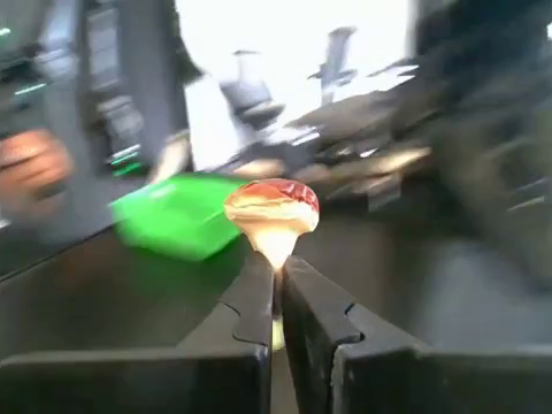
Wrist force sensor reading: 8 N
How far do you reckon the mushroom at pixel [271, 215] is from the spot at [119, 69] (inches)? Leave out the unit.
26.7
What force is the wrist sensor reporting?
8 N
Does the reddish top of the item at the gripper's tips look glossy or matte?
glossy
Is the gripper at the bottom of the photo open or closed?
closed
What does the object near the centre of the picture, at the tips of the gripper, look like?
a mushroom
Find the distance between the spot at [144, 244] and the camera. Use inches. Leave out the unit.
19.5
